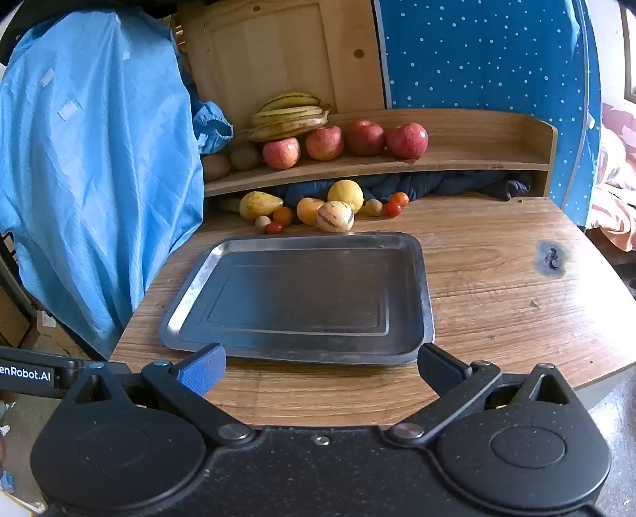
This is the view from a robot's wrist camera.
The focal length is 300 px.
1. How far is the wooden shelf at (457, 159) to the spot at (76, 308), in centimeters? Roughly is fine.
~75 centimeters
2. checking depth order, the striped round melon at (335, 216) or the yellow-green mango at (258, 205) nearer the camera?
The striped round melon
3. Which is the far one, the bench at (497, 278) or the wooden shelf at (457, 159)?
The wooden shelf
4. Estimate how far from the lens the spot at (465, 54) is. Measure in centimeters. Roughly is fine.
~38 centimeters
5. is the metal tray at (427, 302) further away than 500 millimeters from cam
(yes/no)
No
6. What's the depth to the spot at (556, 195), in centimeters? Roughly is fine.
~50 centimeters
